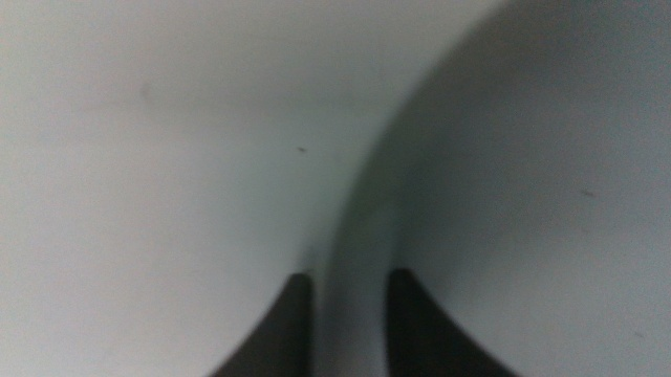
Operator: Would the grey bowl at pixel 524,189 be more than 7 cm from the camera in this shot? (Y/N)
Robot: Y
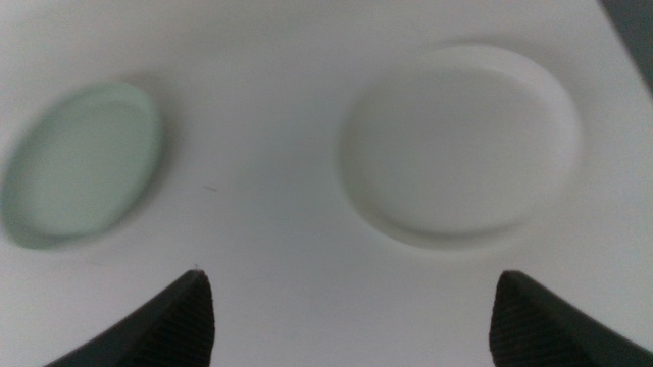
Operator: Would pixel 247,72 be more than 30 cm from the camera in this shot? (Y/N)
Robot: Y
